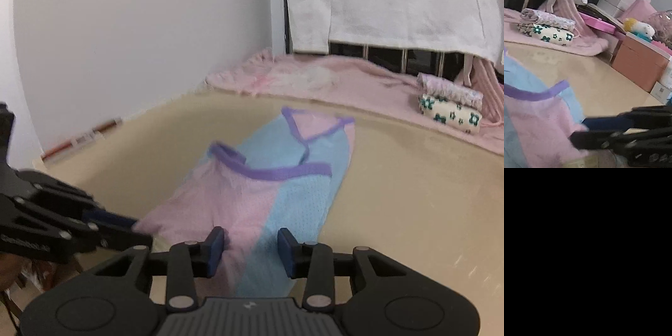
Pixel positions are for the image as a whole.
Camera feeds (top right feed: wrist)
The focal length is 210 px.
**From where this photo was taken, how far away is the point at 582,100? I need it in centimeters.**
37.8

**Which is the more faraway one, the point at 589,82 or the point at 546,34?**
point at 546,34

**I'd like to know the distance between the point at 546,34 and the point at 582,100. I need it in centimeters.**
33.4

